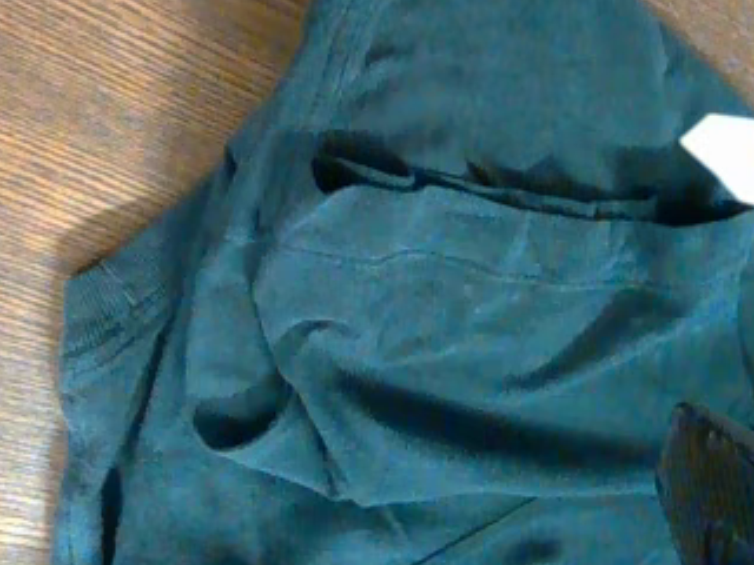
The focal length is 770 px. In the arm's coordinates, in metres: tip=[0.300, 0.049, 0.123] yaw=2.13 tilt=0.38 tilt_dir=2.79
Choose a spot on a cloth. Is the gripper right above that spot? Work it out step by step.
Cloth: at (392, 344)
Where the gripper would land: (154, 191)
Error right in the picture ≈ 0.069 m
Error up in the picture ≈ -0.049 m
Picture right, in the arm's axes = (cos(yaw), sin(yaw)) = (cos(2.13), sin(2.13)) = (-0.531, 0.848)
Picture up, in the arm's axes = (-sin(yaw), cos(yaw)) = (-0.848, -0.531)
Move = error right × picture right + error up × picture up = 0.069 × (-0.531, 0.848) + (-0.049) × (-0.848, -0.531) = (0.005, 0.085) m
New position = tip + move = (0.300, 0.049) + (0.005, 0.085) = (0.305, 0.134) m
Distance to move = √(0.005² + 0.085²) = 0.085 m
Lined up (within 0.02 m)? 0.085 ≥ 0.02, so no
